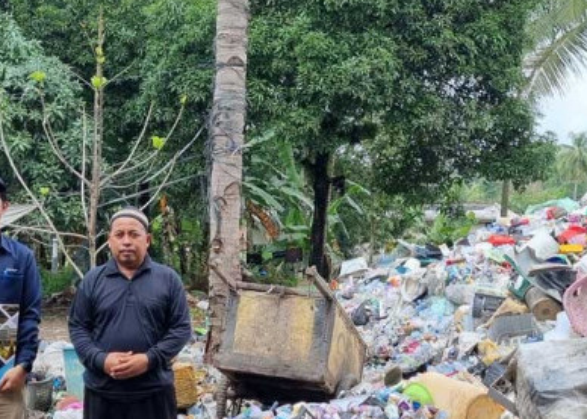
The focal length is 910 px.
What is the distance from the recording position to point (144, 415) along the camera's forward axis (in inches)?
163

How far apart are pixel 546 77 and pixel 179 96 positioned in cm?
820

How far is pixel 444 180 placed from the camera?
16.8 meters

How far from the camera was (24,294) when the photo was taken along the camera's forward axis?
4202mm

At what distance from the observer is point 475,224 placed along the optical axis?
63.5ft

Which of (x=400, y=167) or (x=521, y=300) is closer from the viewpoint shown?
(x=521, y=300)

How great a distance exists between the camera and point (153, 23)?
48.6 feet

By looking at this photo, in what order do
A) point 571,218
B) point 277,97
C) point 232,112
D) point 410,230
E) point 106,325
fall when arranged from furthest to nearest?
point 410,230
point 277,97
point 571,218
point 232,112
point 106,325

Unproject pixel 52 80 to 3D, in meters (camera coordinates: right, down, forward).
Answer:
(-3.96, -2.10, 14.93)

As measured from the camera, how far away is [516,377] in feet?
16.4

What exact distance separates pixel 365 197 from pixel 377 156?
175 inches

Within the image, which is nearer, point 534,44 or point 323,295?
point 323,295

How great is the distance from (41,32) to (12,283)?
42.5 ft

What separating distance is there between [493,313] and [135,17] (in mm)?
9427

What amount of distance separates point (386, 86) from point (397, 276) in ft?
10.4

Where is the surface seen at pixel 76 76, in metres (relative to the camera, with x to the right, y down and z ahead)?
(-3.73, -2.28, 15.65)

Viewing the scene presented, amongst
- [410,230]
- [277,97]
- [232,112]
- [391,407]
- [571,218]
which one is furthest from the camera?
[410,230]

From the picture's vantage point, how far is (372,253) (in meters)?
22.8

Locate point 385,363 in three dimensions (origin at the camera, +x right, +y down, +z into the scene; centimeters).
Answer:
(88, 149, 876)

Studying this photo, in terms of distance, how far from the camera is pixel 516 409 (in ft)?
16.2

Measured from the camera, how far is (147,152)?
15.8 m

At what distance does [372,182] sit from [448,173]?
8.46ft
